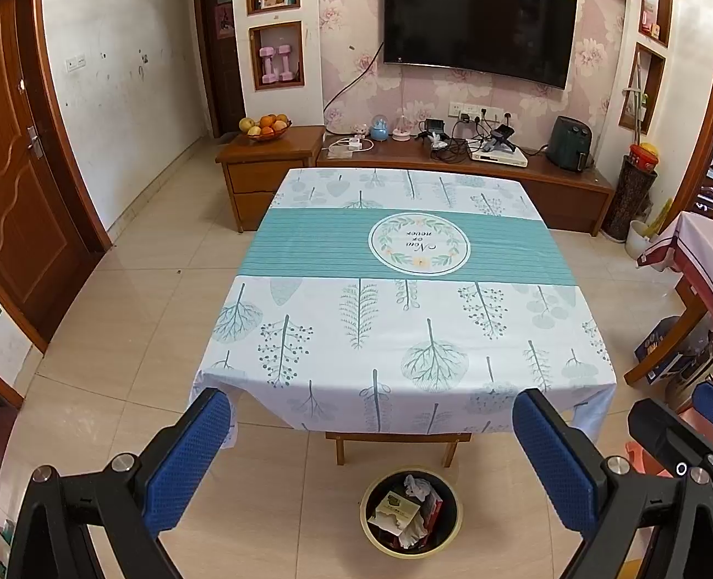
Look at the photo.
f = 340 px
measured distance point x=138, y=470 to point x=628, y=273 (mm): 2267
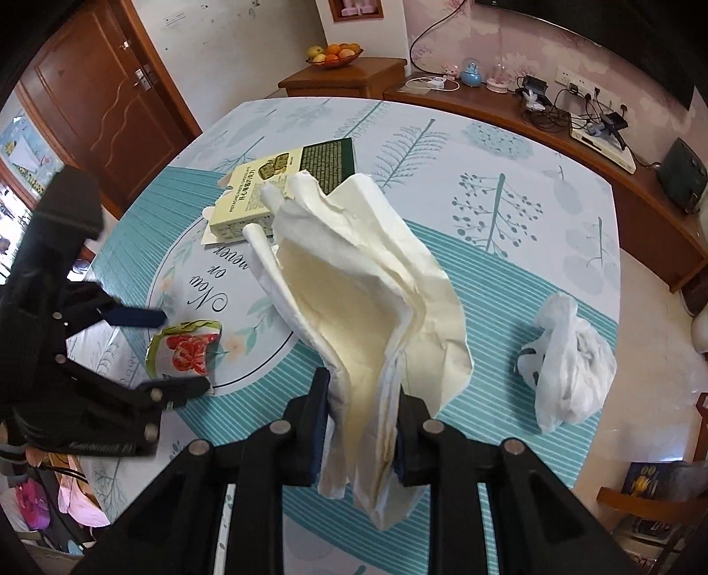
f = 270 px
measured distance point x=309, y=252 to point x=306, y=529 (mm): 165
